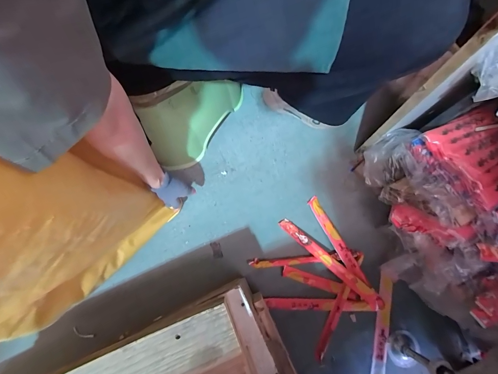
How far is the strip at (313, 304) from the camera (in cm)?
60.3
